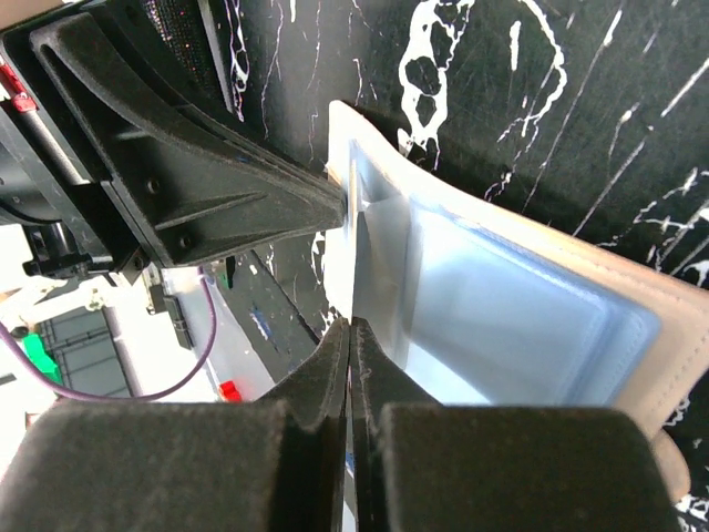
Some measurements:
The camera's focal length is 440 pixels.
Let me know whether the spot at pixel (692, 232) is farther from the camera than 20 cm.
nope

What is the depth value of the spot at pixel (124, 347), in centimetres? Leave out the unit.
254.7

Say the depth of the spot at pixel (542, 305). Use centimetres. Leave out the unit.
12.1

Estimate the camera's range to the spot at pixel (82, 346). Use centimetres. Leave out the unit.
250.4

